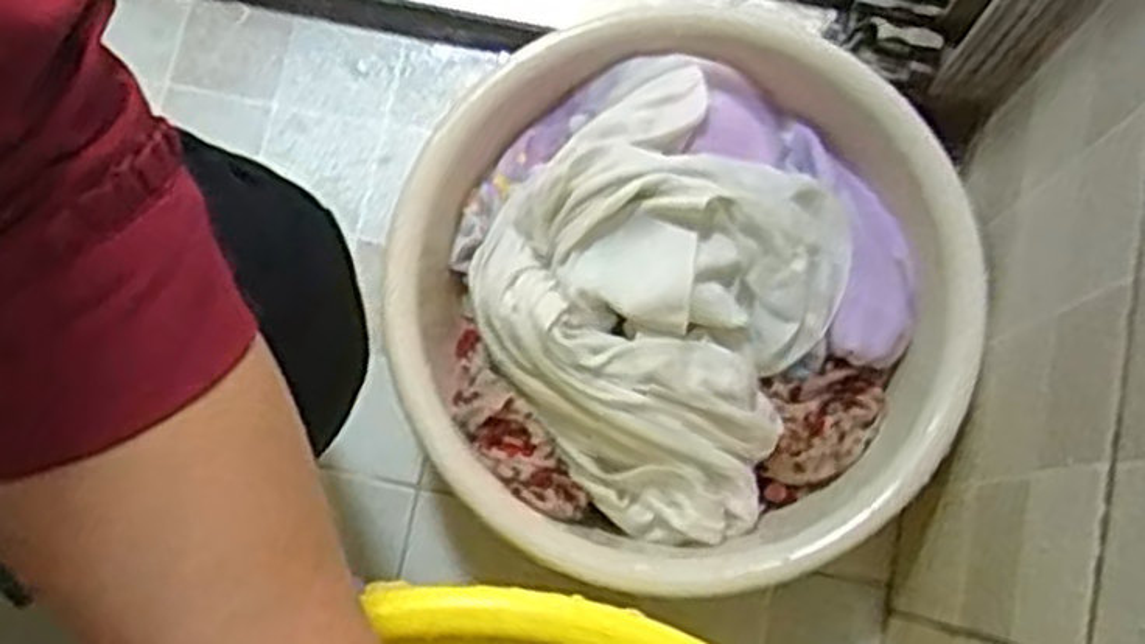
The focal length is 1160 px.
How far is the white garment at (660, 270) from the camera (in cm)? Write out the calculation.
Opposite edges: (478, 242), (756, 523)
Real span ≈ 21.1 cm
Span in the image = sqrt((756 - 478)^2 + (523 - 242)^2) = 395 px
Distance from the camera = focal length * real span / span in the image = 1160 * 21.1 / 395 = 62.0 cm
